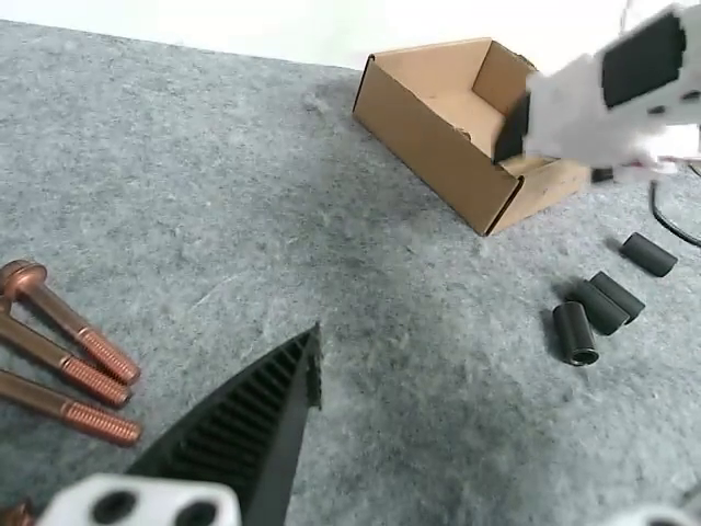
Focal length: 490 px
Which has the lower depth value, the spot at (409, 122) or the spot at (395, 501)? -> The spot at (395, 501)
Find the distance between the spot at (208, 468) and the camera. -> Around 3.3in
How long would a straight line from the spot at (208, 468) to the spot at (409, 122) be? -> Around 12.3in
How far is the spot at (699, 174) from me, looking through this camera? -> Around 19.6in
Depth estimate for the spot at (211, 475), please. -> Around 3.3in
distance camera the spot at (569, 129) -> Around 8.9in
